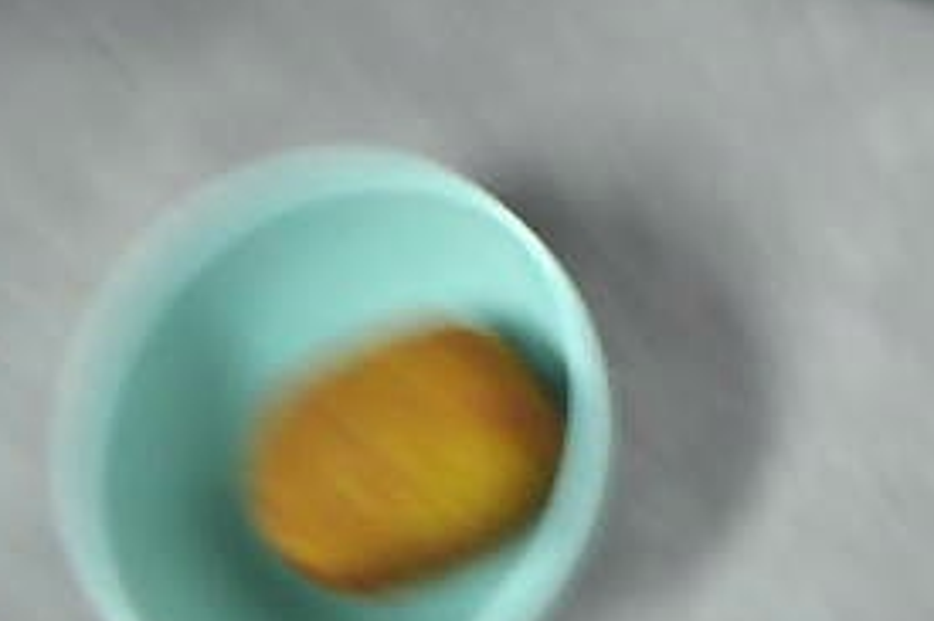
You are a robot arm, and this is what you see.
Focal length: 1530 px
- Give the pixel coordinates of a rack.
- Rack not visible.
- Where in the image can you see the bowl?
- 147,429
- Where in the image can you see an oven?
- Not found.
